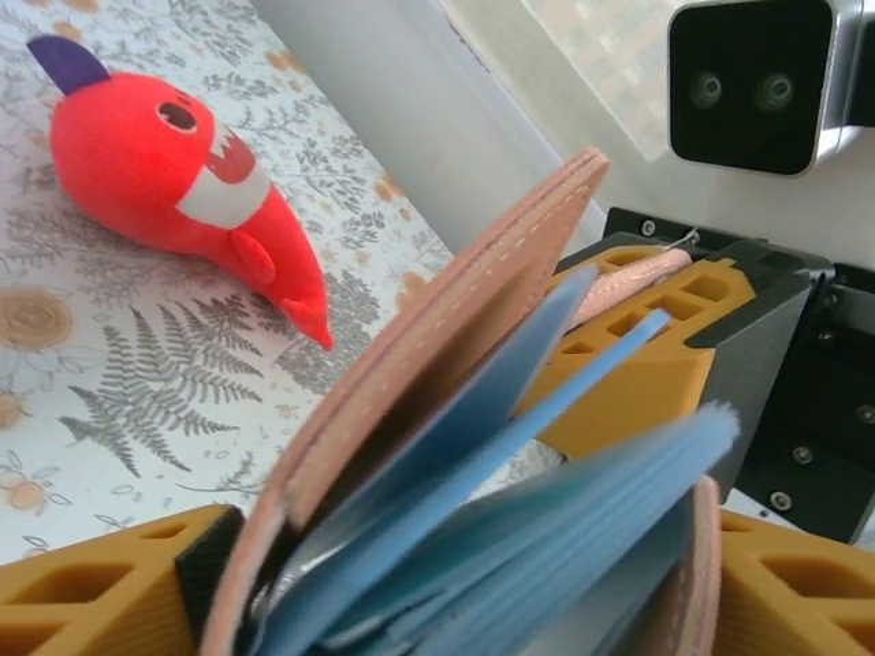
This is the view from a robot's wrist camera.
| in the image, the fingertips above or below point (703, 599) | Above. |
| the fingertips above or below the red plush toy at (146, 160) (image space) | Below. |
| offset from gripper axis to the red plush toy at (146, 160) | Left by 16 centimeters, up by 3 centimeters. |
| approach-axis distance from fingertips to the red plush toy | 24 centimeters. |
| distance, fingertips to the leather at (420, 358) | 5 centimeters. |
